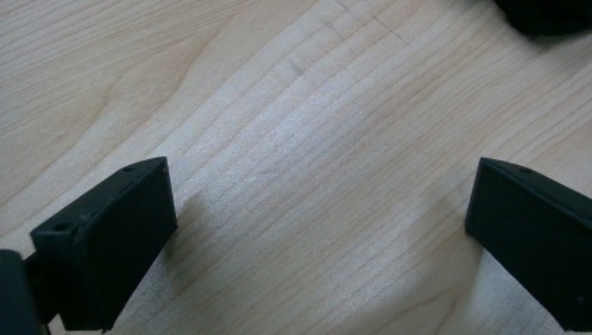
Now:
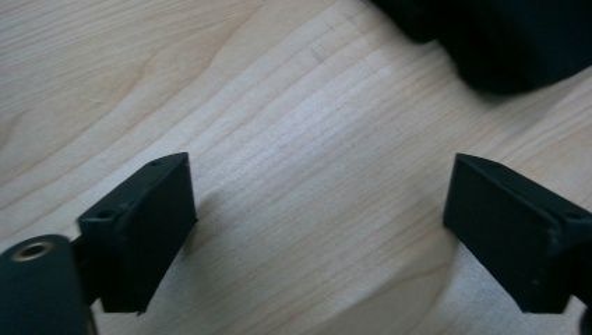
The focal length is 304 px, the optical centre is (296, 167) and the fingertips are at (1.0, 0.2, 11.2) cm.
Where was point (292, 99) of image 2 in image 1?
[272, 118]
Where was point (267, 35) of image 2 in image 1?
[241, 48]
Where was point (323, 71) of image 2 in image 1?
[303, 85]
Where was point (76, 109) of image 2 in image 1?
[35, 145]
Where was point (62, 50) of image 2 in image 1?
[17, 78]
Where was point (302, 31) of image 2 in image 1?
[278, 41]
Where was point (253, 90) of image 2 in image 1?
[229, 110]
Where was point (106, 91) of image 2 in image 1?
[69, 122]
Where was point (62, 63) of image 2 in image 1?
[17, 93]
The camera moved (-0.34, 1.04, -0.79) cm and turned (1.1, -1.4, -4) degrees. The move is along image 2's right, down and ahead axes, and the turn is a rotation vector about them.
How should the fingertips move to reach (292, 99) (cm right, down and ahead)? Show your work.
In image 1: (272, 118)
Lens distortion: small
Corrected for the turn = (272, 118) rotated by (-1.1, 1.4, 4) degrees = (283, 123)
Shift in y = 123 - 99 = 24 px
Pixels from centre = 123 - 167 = -44 px
Depth = (focal length · move down - pixels from centre · move ahead) / shift = (304 · 1.04 - (-44) · (-0.79)) / 24 = (316.16 - 34.76) / 24 = 281.4 / 24 = 11.7 cm
Right of the camera = (x - centre x) · depth / focal length = (292 - 296) · 11.7 / 304 = -0.2 cm
Down from the camera = (y - centre y) · depth / focal length = (99 - 167) · 11.7 / 304 = -2.6 cm
Offset = (right, down, depth) - fingertips = (-0.2, -2.6, 11.7) - (1.0, 0.2, 11.2) = (-1.2, -2.8, 0.5) cm
Between the fingers? no
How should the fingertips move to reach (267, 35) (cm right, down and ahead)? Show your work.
In image 1: (241, 48)
Lens distortion: small
Corrected for the turn = (241, 48) rotated by (-1.1, 1.4, 4) degrees = (257, 52)
Shift in y = 52 - 35 = 17 px
Pixels from centre = 52 - 167 = -115 px
Depth = (focal length · move down - pixels from centre · move ahead) / shift = (304 · 1.04 - (-115) · (-0.79)) / 17 = (316.16 - 90.85) / 17 = 225.31 / 17 = 13.3 cm
Right of the camera = (x - centre x) · depth / focal length = (267 - 296) · 13.3 / 304 = -1.3 cm
Down from the camera = (y - centre y) · depth / focal length = (35 - 167) · 13.3 / 304 = -5.8 cm
Offset = (right, down, depth) - fingertips = (-1.3, -5.8, 13.3) - (1.0, 0.2, 11.2) = (-2.3, -6.0, 2.1) cm
Between the fingers? no
